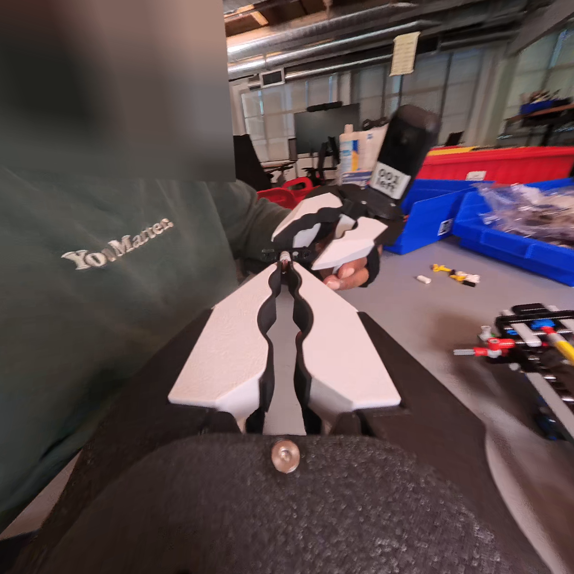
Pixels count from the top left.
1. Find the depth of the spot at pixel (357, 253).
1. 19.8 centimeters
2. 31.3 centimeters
1
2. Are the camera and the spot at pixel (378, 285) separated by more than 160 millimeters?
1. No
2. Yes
2
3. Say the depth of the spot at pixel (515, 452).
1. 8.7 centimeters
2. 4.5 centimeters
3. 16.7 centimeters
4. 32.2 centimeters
3
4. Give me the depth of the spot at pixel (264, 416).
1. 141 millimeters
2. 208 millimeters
2
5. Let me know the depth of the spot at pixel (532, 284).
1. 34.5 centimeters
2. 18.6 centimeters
1
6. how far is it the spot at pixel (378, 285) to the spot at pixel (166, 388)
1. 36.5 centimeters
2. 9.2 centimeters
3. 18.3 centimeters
1
